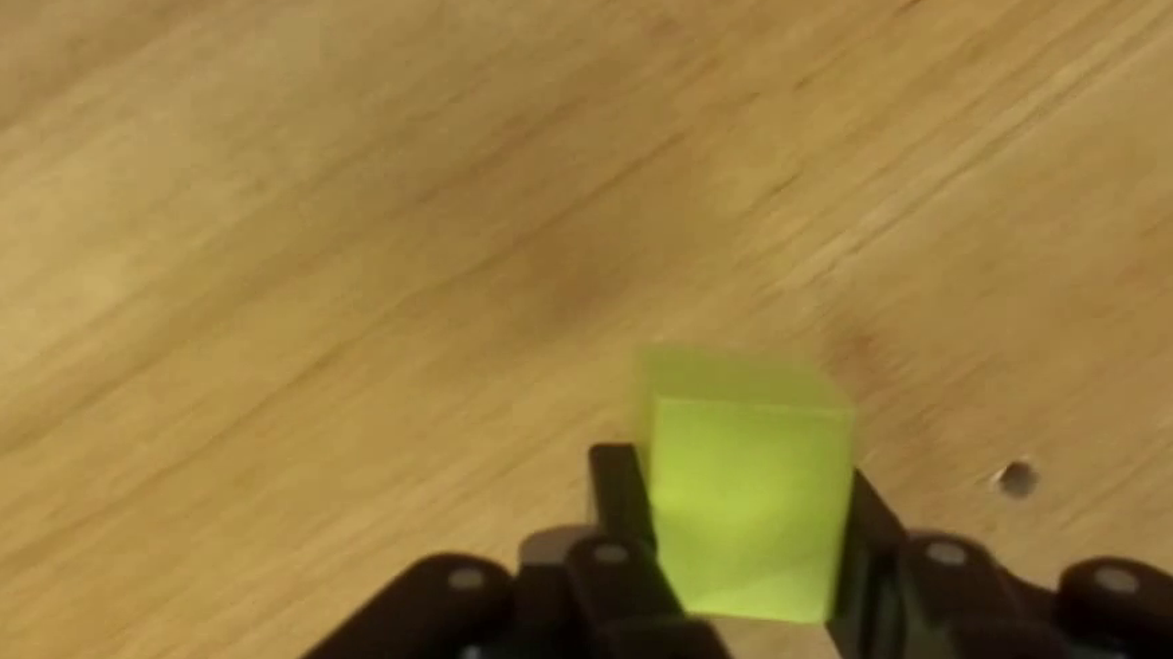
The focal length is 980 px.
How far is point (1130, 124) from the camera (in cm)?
22.1
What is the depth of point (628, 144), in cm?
20.1
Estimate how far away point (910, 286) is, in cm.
21.8
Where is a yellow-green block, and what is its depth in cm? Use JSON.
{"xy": [749, 502], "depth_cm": 14.4}
